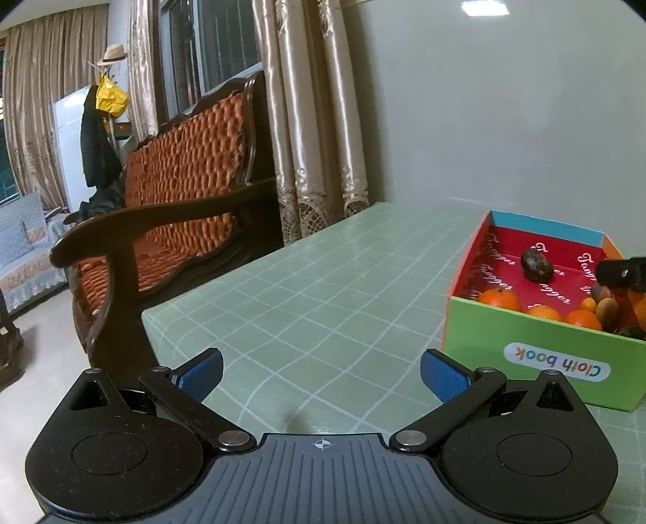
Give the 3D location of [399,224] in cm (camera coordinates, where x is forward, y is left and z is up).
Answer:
(49.8, -13.2, 9.2)

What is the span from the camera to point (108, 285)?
527 mm

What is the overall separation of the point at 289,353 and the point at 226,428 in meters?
0.17

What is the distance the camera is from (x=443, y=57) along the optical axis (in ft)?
1.52

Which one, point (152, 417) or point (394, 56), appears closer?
point (152, 417)

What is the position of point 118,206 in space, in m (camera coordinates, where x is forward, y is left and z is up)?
(1.546, 1.275, 0.452)

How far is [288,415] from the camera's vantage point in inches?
6.84

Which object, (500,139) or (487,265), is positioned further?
(500,139)

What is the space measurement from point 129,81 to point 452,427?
7.523 ft

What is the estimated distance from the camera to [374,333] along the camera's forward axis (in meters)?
0.24

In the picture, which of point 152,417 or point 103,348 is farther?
point 103,348

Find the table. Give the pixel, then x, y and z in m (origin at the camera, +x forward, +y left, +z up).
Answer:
[307,282], at (0.338, 0.017, -0.005)

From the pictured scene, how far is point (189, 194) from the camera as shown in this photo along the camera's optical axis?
95.3cm

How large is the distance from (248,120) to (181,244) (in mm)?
566

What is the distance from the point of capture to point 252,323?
0.900 feet

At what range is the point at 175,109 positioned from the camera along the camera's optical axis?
1487mm

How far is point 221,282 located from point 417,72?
58.0 cm

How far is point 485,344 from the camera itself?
0.17m
